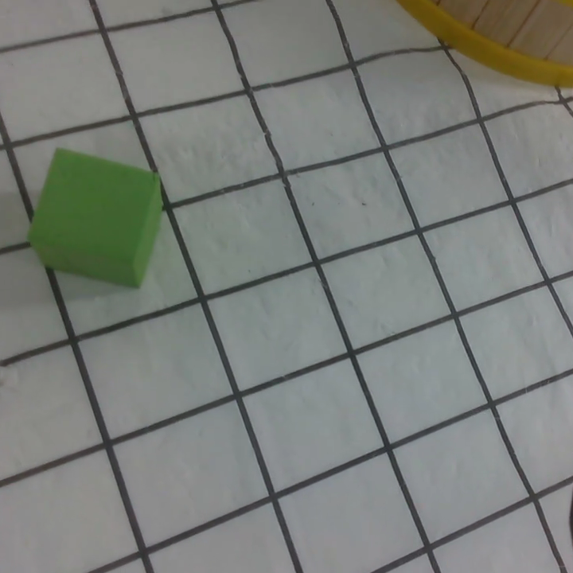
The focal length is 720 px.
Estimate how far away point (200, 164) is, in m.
0.291
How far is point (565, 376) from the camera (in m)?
0.320
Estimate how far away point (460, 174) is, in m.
0.328
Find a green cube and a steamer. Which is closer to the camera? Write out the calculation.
Green cube: at (95, 216), depth ≈ 24.0 cm
Steamer: at (569, 48), depth ≈ 31.2 cm
Depths: 24.0 < 31.2
Closer: green cube
